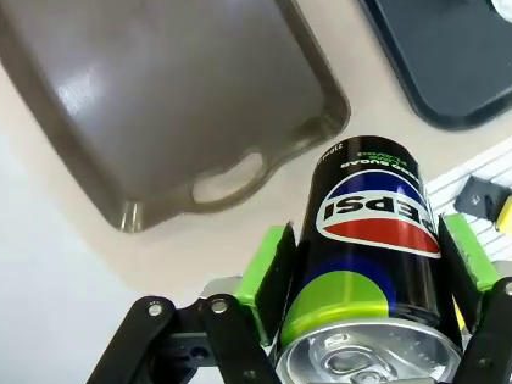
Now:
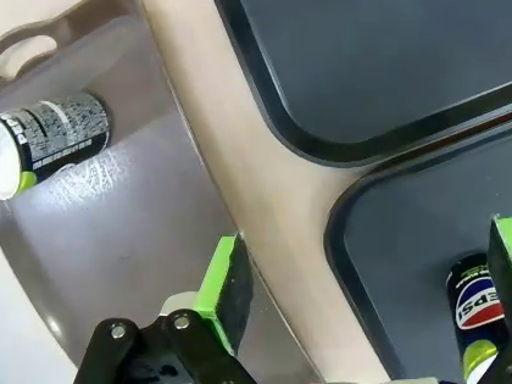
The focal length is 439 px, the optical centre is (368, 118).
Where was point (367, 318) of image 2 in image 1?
[374, 16]
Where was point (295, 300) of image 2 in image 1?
[305, 10]
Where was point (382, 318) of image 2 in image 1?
[386, 18]
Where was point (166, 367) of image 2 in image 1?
on the gripper
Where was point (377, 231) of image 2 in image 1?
out of view
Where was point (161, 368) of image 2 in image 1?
on the gripper
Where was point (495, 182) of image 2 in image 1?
out of view
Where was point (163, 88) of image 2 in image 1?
out of view
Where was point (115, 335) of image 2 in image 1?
on the gripper
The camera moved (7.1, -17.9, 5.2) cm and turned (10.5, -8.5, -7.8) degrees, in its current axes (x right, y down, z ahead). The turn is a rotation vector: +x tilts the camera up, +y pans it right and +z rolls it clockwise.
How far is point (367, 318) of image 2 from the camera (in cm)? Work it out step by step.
Same point in image 1: (374, 16)
Lens distortion: too large to triangulate
Depth by eye: about 33.6 cm
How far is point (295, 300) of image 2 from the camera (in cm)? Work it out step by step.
Same point in image 1: (305, 10)
Lens distortion: too large to triangulate
Depth by eye: about 34.2 cm
